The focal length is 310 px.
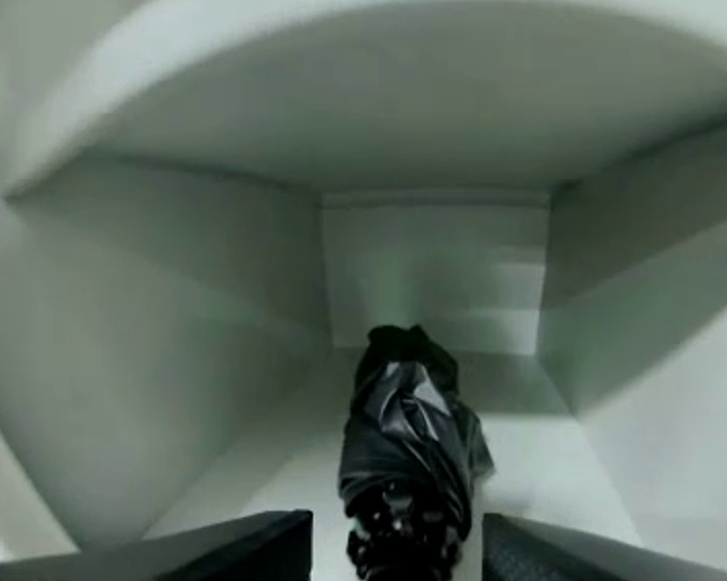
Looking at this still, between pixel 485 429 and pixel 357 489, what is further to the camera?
pixel 485 429

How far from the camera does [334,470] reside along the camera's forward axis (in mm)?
183

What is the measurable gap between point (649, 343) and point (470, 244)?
0.805 ft

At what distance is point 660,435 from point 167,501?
0.292 m

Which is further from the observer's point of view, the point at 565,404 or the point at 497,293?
the point at 497,293

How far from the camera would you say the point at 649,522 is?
0.299ft

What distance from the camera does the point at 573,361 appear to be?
0.762 feet

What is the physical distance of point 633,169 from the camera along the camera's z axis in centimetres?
15.4

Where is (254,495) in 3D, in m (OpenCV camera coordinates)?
(-0.073, 0.124, 0.165)

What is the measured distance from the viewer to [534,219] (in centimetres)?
33.3

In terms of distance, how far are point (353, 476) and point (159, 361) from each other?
5.39 inches

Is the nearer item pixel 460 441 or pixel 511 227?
pixel 460 441

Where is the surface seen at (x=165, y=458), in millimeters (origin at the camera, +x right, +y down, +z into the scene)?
(-127, 97, 161)

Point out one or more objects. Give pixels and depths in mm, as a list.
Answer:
- folded black umbrella [410, 427]: 109 mm

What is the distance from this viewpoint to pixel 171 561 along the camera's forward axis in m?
0.040

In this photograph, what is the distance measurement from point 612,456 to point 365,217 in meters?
0.344

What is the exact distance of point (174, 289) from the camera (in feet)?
0.591

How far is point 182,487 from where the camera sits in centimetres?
16.8
